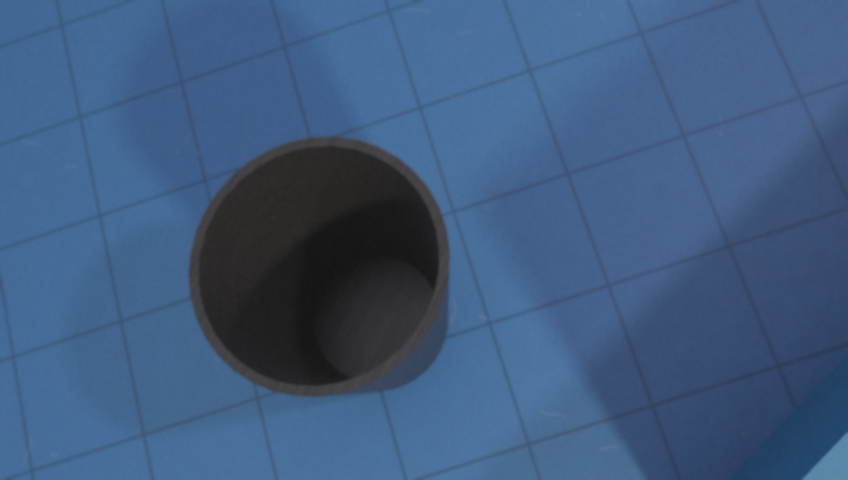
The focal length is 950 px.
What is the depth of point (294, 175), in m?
0.292
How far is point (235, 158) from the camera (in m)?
0.382
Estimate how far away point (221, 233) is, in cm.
28.5
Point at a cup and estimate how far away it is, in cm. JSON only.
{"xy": [323, 270], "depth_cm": 35.1}
